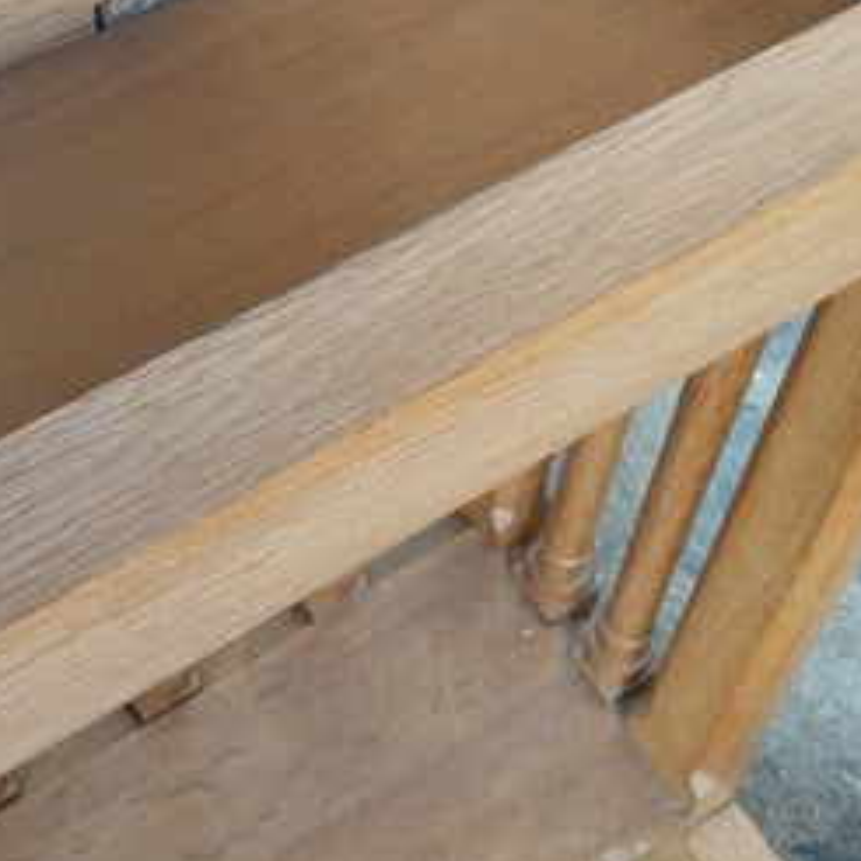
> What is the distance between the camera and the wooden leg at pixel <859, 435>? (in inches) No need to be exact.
roughly 40 inches
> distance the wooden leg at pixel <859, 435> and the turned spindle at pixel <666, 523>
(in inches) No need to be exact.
roughly 7 inches
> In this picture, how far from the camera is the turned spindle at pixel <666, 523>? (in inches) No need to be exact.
roughly 47 inches
